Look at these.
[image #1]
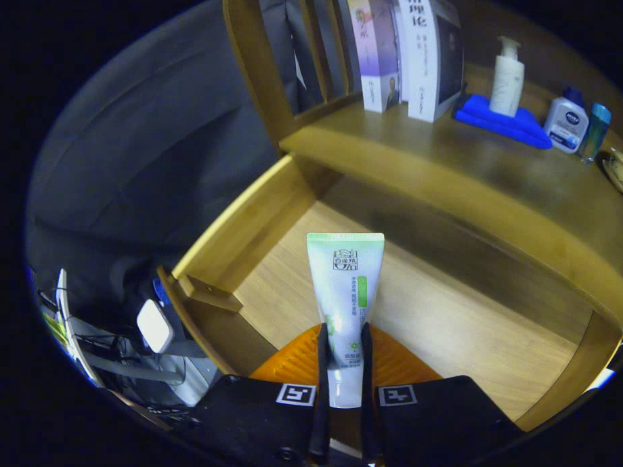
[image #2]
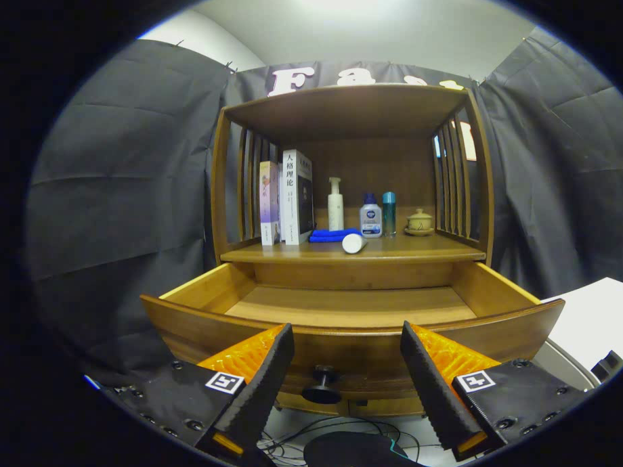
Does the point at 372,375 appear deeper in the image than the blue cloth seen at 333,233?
No

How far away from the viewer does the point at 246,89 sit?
1.082 meters

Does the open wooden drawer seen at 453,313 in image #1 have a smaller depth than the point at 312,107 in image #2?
Yes

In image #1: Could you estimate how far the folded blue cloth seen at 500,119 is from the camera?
0.163 meters

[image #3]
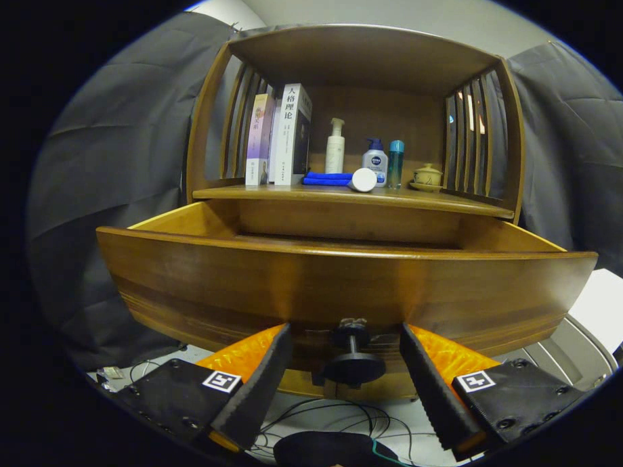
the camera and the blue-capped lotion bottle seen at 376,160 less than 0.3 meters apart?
No

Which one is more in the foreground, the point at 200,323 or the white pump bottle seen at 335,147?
The point at 200,323

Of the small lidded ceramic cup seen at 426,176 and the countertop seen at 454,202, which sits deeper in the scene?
The small lidded ceramic cup

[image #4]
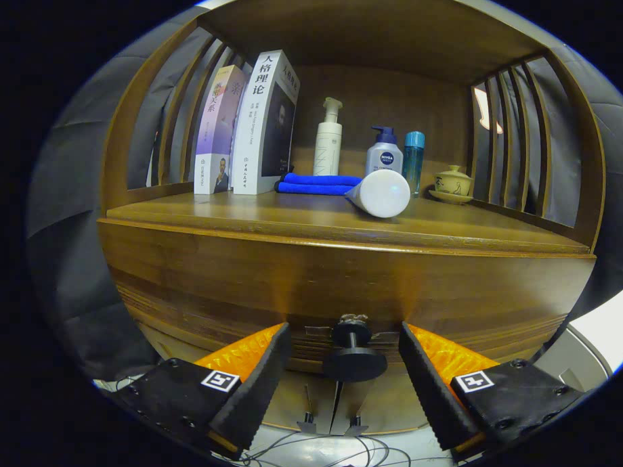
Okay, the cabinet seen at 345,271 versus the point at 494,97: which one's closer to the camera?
The cabinet seen at 345,271

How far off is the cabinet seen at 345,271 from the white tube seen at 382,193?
0.068 meters

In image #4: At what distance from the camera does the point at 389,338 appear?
0.135 meters

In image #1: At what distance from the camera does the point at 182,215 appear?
0.791 meters

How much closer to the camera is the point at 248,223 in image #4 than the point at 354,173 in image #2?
0.565 meters

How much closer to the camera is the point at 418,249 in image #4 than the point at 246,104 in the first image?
0.508 meters

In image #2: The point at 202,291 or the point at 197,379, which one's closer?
The point at 197,379

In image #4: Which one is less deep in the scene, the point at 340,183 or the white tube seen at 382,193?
The white tube seen at 382,193

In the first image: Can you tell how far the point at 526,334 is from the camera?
0.133 meters

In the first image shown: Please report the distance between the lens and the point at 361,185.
0.331 meters

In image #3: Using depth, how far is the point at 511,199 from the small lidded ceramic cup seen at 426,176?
0.257 meters

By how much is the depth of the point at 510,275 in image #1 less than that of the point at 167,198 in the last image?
0.060 meters

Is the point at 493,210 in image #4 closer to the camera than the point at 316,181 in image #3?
Yes

